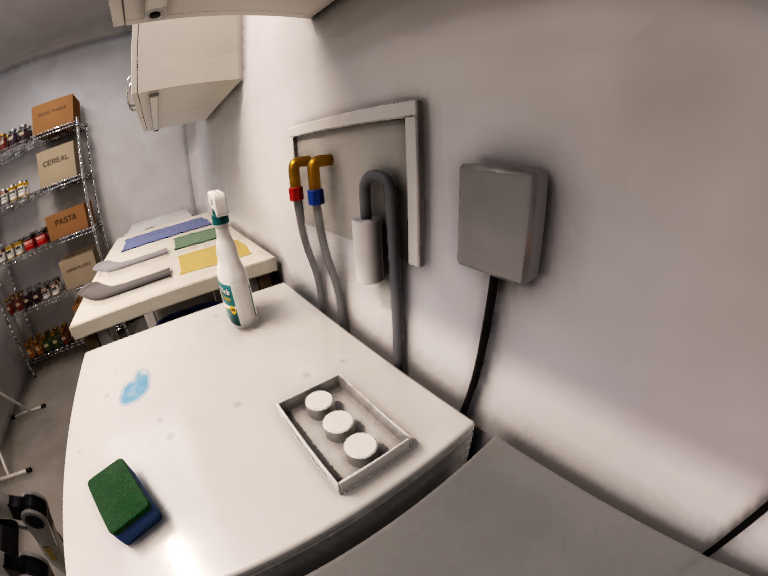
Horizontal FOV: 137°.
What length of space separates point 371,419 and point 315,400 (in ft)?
0.247

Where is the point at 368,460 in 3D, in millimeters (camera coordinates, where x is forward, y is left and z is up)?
(311, 17, -186)

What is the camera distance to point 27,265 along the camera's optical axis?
148.9cm

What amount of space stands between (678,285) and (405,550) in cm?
32.2

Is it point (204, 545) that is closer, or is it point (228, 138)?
point (204, 545)

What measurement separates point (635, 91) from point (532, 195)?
0.123 meters

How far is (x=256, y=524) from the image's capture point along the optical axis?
24.6 cm

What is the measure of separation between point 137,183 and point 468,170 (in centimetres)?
288.1

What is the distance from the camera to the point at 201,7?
27.7cm

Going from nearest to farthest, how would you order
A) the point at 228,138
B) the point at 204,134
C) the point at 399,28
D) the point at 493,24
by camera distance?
the point at 493,24
the point at 399,28
the point at 228,138
the point at 204,134

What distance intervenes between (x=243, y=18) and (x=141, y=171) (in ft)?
7.010

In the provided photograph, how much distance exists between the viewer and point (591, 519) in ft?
0.717

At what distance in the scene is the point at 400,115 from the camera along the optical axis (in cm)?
32.9

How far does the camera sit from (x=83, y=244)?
1.843 meters

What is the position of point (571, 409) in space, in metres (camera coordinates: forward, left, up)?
(0.277, -0.195, -0.126)

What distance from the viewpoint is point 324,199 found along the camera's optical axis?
544 mm

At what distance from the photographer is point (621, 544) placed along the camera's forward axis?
7.11 inches

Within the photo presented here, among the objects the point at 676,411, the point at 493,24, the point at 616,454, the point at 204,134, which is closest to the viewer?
the point at 676,411

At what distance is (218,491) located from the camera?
27.6 cm

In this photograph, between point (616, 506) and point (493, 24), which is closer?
point (493, 24)

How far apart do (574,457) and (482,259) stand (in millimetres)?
251

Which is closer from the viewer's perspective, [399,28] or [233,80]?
[399,28]

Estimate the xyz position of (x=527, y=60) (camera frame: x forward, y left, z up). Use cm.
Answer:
(20.6, -12.3, 19.4)
